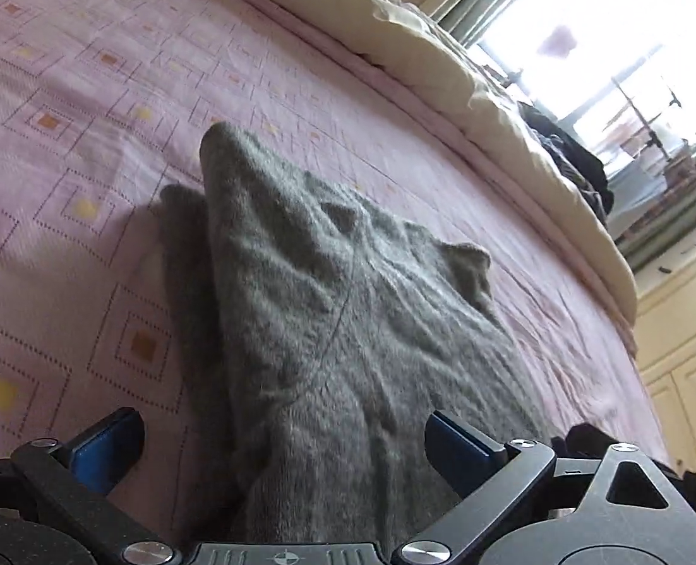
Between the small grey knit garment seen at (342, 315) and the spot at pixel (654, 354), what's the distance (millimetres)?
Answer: 2274 millimetres
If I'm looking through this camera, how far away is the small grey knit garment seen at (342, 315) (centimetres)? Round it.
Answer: 16 centimetres
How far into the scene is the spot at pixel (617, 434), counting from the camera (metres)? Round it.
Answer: 0.50 metres
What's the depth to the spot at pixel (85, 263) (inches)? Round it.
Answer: 6 inches
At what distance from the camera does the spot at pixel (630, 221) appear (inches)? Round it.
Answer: 81 inches
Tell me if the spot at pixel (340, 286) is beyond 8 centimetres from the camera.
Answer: Yes
